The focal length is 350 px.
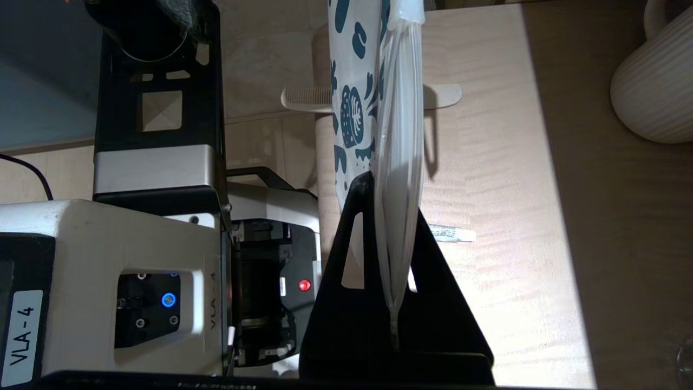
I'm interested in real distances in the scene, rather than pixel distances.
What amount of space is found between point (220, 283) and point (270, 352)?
1.748 ft

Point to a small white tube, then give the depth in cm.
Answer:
[452, 233], 29.0 cm

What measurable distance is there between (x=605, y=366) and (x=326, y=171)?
277 millimetres

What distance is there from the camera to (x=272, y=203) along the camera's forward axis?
0.849 m

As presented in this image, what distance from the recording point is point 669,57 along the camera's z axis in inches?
10.09

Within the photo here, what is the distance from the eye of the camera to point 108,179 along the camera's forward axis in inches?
16.28

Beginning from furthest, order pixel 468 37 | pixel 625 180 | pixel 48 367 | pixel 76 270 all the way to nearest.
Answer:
pixel 468 37 → pixel 625 180 → pixel 76 270 → pixel 48 367

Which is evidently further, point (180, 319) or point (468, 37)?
point (180, 319)

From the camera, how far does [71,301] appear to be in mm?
182

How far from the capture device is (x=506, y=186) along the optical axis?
305 millimetres

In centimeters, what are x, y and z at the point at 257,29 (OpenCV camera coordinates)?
(-34.4, -61.6, 128.8)

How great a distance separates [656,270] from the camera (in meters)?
0.285

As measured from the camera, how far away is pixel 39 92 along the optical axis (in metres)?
0.935

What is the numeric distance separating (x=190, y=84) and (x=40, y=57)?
64.8cm

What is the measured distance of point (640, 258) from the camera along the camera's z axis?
0.288 meters

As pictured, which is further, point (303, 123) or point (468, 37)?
point (303, 123)

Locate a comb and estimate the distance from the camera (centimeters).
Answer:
(309, 99), 32.8 centimeters

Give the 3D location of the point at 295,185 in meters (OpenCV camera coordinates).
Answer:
(-0.176, -0.034, 1.132)

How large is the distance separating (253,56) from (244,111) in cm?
22.1
